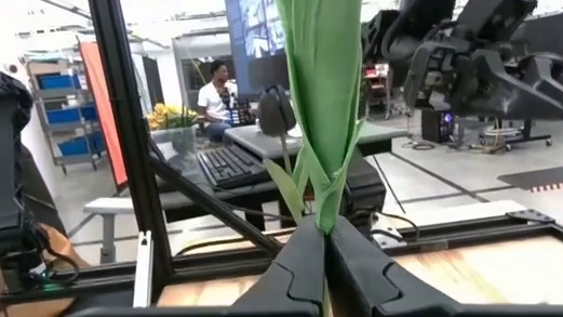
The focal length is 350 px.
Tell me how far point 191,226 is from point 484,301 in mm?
667

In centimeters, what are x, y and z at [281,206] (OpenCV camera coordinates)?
(0.1, 12.8, 93.4)

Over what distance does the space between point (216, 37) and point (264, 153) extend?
13.621 ft

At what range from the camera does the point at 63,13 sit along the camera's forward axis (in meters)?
4.366

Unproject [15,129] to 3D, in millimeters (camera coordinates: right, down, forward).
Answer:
(-484, -53, 648)

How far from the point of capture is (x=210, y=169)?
102.5 cm

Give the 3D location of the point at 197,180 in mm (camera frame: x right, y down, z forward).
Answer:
(-239, 62, 1003)

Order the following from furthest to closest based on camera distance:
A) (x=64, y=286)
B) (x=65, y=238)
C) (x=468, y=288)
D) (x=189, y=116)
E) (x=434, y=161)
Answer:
(x=434, y=161) → (x=65, y=238) → (x=189, y=116) → (x=64, y=286) → (x=468, y=288)

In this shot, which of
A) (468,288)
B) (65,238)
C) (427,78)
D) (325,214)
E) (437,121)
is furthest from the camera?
(437,121)

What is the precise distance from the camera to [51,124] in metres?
4.748

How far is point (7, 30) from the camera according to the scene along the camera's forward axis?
383.9 centimetres

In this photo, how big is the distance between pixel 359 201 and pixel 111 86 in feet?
1.421

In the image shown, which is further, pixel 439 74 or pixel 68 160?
pixel 68 160

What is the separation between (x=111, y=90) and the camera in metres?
0.534

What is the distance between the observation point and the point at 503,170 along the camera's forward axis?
362.7cm

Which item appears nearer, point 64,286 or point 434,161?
point 64,286

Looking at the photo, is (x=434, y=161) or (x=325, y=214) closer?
(x=325, y=214)

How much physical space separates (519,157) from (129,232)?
4.253 meters

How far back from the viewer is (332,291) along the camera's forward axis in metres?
0.089

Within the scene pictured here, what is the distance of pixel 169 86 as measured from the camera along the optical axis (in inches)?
191.43

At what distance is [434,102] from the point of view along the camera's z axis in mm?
320

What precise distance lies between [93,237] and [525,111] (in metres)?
3.281

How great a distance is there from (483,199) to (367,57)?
10.012 ft
